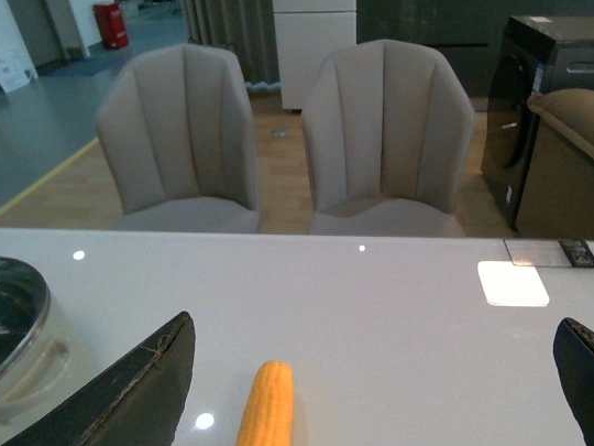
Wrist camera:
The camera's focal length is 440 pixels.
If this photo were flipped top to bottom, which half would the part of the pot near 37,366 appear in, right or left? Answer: left
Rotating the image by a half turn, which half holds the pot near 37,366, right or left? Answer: right
